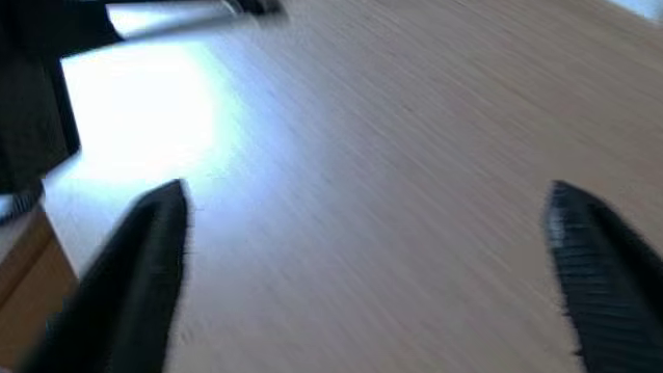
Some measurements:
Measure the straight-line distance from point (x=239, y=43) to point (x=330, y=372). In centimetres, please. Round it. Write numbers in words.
twenty-nine centimetres
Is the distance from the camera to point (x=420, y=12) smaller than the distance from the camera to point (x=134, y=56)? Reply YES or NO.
YES
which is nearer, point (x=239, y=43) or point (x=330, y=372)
point (x=330, y=372)
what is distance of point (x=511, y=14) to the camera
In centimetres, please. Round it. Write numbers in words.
forty-four centimetres
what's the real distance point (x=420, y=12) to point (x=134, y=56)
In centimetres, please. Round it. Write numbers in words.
thirty-two centimetres
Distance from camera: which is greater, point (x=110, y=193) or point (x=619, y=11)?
point (x=110, y=193)
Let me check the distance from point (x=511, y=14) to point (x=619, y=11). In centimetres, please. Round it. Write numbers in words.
seven centimetres
